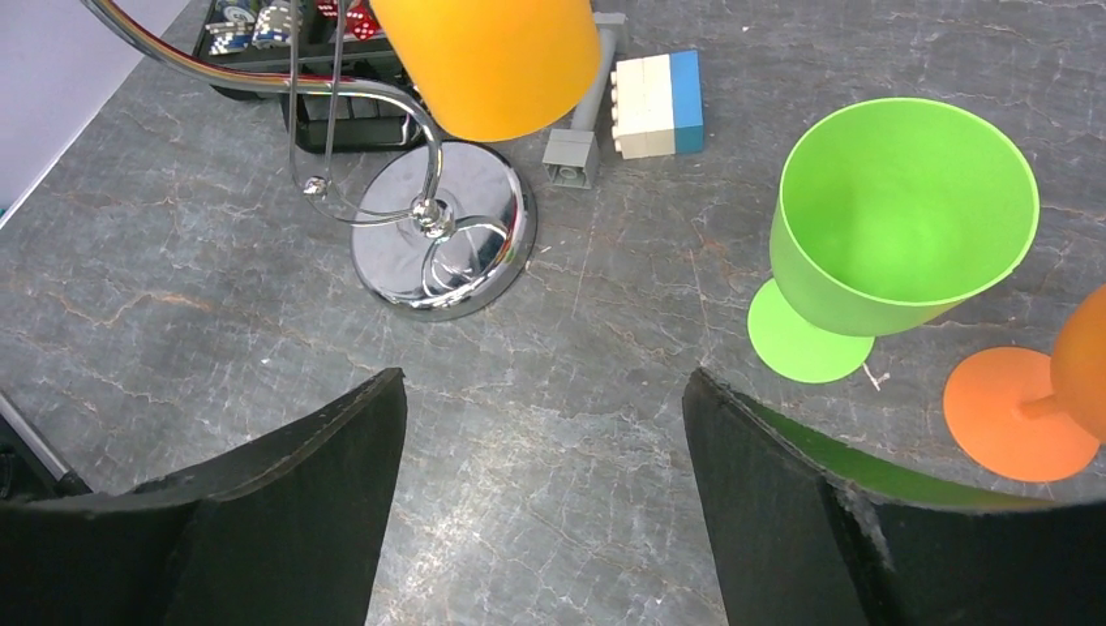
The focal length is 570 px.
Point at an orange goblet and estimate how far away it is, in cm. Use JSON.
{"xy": [1023, 397], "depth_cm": 31.2}
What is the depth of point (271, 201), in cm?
49.0
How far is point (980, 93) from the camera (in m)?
0.37
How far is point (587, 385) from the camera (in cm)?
37.5
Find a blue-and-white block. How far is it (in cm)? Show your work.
Location: (655, 81)
Edge pixels: (651, 56), (659, 154)
Span in pixels = √((659 - 651)² + (154 - 56)²) = 98 px
Physical span ≈ 7.1 cm
Depth = focal length · physical span / span in pixels = 570 · 7.1 / 98 = 41.3 cm
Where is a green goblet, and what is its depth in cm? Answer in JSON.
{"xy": [904, 222], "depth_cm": 26.1}
